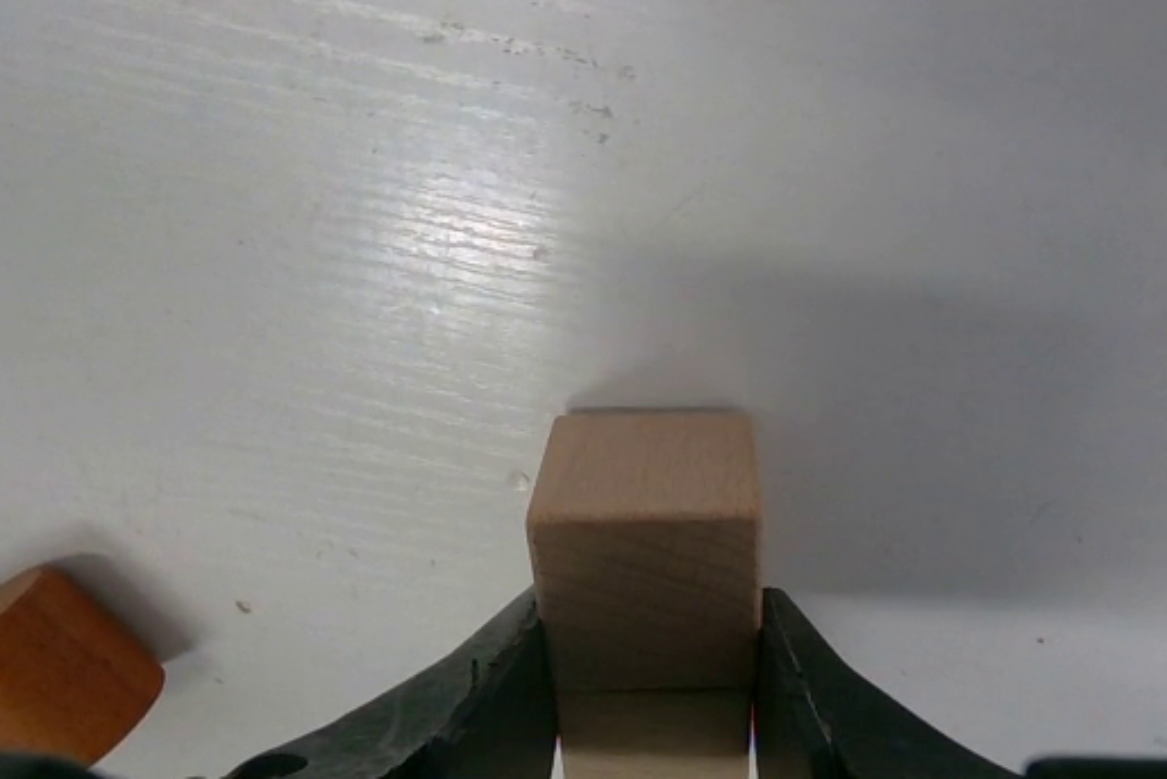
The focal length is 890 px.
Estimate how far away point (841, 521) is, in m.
0.149
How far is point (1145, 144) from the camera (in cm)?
11.4
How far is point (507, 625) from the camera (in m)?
0.124
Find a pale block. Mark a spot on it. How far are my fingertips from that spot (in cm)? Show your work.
Where the fingertips would meet: at (658, 608), depth ≈ 14.9 cm
Pale block: at (645, 566), depth ≈ 11.7 cm
Forward = object depth - fingertip depth = 11.7 - 14.9 = -3.2 cm
Right of the fingertips ≈ 0.0 cm
Down from the fingertips ≈ -0.9 cm
Distance = √(forward² + right² + down²) = √((-3.2)² + 0.0² + (-0.9)²) = 3.3 cm
